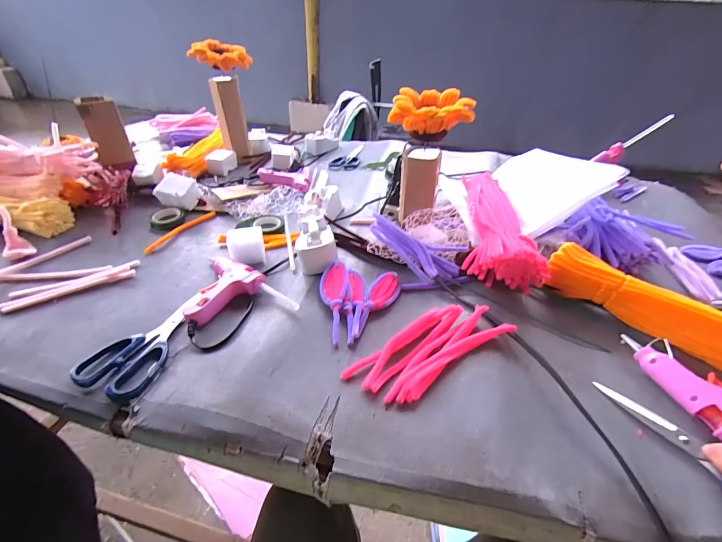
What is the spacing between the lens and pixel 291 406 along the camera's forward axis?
0.321 metres

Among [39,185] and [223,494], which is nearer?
[39,185]

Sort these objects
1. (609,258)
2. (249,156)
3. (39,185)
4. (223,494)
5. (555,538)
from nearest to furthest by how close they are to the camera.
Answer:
(555,538) → (609,258) → (39,185) → (249,156) → (223,494)

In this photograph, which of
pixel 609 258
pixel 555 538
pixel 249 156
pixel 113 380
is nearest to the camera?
pixel 555 538

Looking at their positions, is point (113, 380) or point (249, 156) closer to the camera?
point (113, 380)

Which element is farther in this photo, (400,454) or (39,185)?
(39,185)

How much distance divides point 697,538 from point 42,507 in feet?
2.612

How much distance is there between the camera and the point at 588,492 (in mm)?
279

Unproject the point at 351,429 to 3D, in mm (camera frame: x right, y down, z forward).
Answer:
(-8, 142, 312)

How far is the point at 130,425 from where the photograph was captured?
319mm

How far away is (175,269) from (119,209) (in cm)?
24.4

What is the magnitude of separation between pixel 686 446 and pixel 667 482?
0.039m

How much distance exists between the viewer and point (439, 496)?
0.884 ft

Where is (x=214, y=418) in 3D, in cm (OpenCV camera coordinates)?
(-13.2, 13.3, 31.4)

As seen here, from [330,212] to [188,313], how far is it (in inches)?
11.63

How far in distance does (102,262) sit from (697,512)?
0.741 meters

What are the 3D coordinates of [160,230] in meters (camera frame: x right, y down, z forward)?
(-0.341, -0.069, 0.591)

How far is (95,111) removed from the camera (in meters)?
0.613

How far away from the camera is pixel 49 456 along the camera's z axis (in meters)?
0.514

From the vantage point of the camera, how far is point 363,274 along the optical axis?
494 millimetres

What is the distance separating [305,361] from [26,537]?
1.810 ft

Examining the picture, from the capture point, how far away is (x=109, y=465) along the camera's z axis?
97.5cm

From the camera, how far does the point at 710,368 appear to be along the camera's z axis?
1.248 ft
